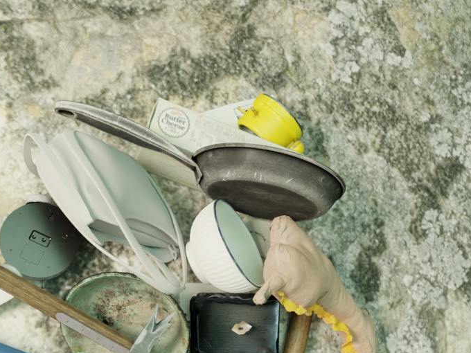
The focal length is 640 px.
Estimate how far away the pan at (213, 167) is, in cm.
75.5
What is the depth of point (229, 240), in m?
0.737
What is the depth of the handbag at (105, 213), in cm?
73.2
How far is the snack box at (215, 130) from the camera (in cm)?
85.1
